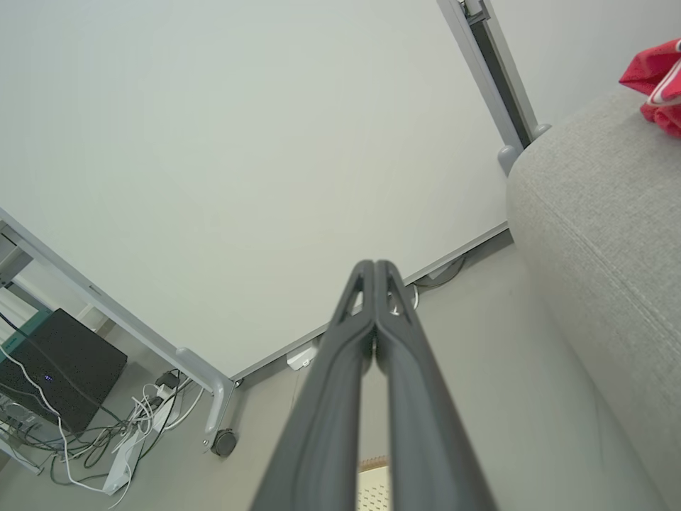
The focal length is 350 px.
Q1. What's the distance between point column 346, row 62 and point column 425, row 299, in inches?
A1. 22.3in

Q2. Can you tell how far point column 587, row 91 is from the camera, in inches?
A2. 24.2in

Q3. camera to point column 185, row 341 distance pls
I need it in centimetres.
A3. 97.5cm

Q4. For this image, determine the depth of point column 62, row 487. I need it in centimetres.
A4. 140.0cm

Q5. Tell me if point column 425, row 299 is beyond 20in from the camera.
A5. yes

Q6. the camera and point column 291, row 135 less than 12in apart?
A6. no

